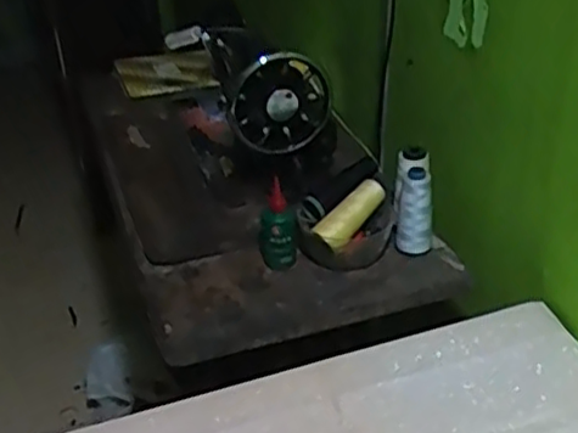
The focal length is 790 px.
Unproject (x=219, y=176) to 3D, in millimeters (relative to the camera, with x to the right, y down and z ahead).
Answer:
(-105, -60, 1204)

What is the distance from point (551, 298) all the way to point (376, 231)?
0.232 m

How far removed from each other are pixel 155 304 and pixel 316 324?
0.688ft

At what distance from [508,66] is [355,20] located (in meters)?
0.538

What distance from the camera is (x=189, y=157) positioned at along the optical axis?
4.384 feet

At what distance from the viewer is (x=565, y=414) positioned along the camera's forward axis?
771mm

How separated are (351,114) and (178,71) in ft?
1.289

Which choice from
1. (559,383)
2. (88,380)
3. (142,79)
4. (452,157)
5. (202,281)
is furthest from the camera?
(88,380)

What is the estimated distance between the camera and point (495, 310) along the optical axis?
2.990ft

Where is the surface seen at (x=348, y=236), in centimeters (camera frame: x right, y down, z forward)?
(7.6, 2.6, 100.7)

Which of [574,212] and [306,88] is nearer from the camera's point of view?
[574,212]

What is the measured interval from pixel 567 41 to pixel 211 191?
583mm

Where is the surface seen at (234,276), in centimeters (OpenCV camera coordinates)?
(-7.1, 7.8, 102.2)

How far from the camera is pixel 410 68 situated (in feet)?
3.891

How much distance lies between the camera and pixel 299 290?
0.959 m

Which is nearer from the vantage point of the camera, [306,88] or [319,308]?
[319,308]

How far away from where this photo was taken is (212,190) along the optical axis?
119.9 cm

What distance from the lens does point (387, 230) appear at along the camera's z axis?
3.349 ft

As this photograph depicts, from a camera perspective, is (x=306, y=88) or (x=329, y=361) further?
(x=306, y=88)

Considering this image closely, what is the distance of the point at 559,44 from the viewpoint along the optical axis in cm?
82.3

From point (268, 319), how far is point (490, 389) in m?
0.271

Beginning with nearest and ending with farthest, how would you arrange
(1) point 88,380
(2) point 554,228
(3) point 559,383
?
1. (3) point 559,383
2. (2) point 554,228
3. (1) point 88,380

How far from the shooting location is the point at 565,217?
862 millimetres
